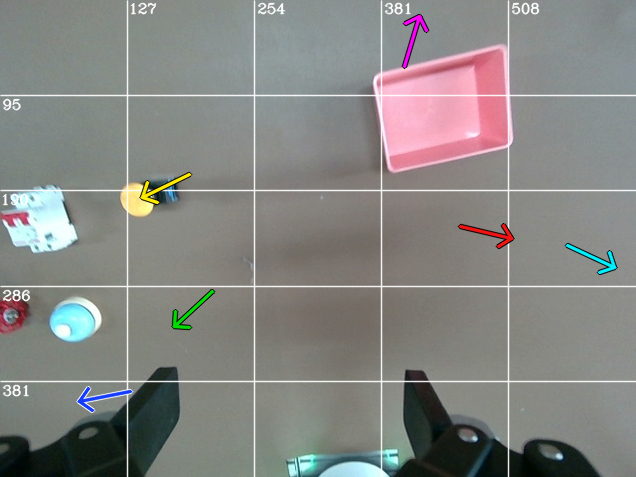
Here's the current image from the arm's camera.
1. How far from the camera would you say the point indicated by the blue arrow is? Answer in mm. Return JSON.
{"estimate_mm": 636}
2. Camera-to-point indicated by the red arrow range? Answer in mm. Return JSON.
{"estimate_mm": 546}
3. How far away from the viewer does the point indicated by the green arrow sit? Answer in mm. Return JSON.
{"estimate_mm": 590}
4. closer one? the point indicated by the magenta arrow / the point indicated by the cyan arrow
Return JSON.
{"estimate": "point indicated by the magenta arrow"}
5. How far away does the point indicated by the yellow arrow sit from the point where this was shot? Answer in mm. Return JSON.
{"estimate_mm": 444}
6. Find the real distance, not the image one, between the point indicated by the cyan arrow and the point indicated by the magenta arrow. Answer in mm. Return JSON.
{"estimate_mm": 454}
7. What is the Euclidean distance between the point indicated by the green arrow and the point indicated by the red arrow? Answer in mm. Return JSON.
{"estimate_mm": 517}
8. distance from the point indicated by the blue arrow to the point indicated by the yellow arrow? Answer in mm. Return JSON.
{"estimate_mm": 422}
